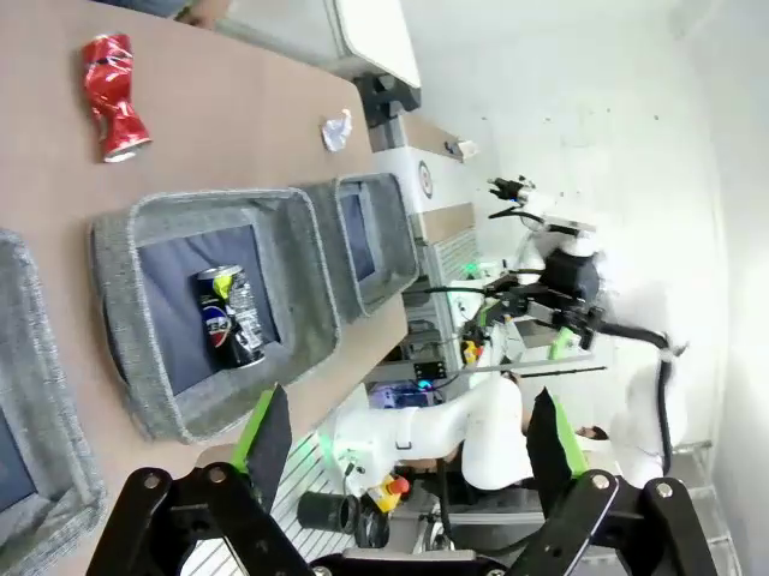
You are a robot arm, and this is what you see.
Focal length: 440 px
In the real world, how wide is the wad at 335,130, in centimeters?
5.5 centimeters
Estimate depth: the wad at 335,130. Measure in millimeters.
757 millimeters
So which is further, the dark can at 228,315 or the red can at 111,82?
the dark can
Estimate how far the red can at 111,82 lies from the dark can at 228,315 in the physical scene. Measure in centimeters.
27.3 centimeters
